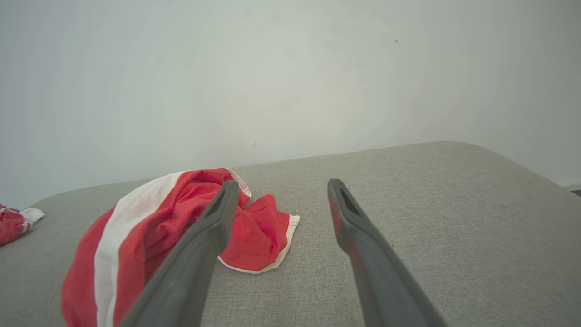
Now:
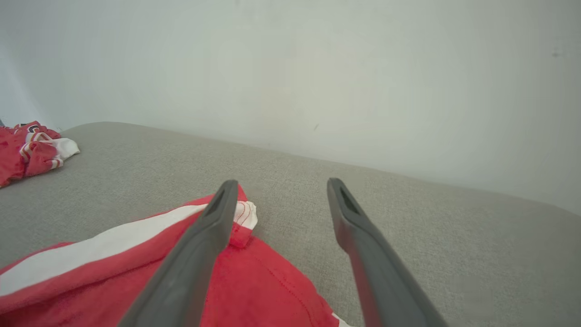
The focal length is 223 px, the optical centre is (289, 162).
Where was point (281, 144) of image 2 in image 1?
[232, 165]
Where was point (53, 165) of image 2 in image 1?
[24, 228]
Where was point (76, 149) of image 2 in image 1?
[41, 213]
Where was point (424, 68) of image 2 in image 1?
[317, 73]
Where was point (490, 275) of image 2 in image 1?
[386, 188]
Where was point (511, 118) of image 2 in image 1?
[391, 90]
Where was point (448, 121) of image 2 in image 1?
[350, 106]
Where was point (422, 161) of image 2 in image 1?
[346, 143]
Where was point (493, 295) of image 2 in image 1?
[388, 198]
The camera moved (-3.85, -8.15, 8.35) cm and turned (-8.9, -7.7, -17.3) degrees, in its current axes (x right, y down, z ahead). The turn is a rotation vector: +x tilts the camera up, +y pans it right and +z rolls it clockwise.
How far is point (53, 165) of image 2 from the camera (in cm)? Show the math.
Match in image 1: (24, 228)
Lens distortion: too large to triangulate
Estimated depth ≈ 32.2 cm
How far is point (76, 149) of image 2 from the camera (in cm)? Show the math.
Match in image 1: (41, 213)
Lens distortion: too large to triangulate
Estimated depth ≈ 38.1 cm
